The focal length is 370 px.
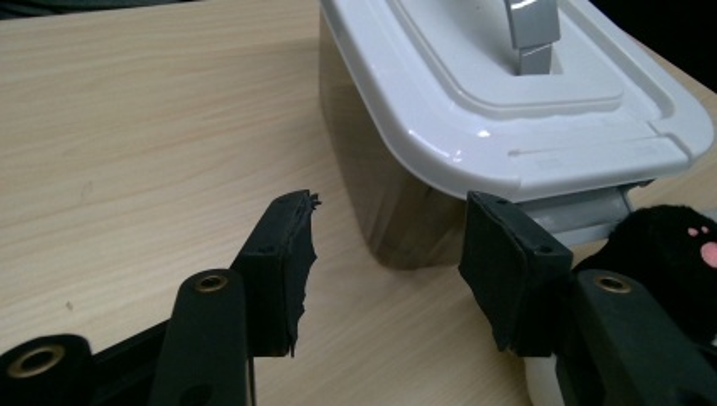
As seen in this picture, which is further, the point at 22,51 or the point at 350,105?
the point at 22,51

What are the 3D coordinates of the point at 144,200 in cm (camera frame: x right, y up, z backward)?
(-14.7, 0.2, -25.1)

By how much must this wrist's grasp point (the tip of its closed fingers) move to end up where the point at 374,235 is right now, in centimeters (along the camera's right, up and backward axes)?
(0.1, -1.4, -12.3)

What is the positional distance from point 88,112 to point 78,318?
6.67 inches

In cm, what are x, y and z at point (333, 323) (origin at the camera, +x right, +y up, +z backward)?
(-1.5, -7.4, -22.5)

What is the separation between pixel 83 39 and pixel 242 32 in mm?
142

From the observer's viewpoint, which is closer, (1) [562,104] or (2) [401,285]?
(1) [562,104]

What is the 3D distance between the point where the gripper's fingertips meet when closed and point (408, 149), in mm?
38

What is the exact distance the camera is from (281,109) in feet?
1.06

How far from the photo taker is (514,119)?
16.1 centimetres

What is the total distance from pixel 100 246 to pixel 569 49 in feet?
0.97

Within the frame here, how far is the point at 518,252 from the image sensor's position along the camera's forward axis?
7.6 cm

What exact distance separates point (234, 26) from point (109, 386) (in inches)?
15.64

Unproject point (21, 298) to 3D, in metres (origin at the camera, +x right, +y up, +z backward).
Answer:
(-0.188, -0.053, -0.204)

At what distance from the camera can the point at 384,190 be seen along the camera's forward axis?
0.20 m

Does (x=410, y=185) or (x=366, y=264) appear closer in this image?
(x=410, y=185)

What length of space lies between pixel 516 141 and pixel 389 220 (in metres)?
0.08

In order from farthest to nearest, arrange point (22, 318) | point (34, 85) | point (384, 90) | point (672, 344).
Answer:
1. point (34, 85)
2. point (22, 318)
3. point (384, 90)
4. point (672, 344)

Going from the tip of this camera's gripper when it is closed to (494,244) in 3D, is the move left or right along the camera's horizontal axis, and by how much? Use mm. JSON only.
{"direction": "right", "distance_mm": 22}

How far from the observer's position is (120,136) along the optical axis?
27.8 centimetres

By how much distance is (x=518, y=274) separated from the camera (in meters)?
0.08

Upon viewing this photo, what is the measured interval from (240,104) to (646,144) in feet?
0.94

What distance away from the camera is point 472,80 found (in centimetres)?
16.2

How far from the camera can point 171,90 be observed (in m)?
0.31

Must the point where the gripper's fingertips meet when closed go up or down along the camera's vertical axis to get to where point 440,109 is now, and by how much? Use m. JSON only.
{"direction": "up", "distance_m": 0.047}

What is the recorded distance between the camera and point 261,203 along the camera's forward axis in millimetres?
264

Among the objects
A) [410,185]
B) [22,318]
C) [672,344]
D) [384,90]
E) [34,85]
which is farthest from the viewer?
[34,85]
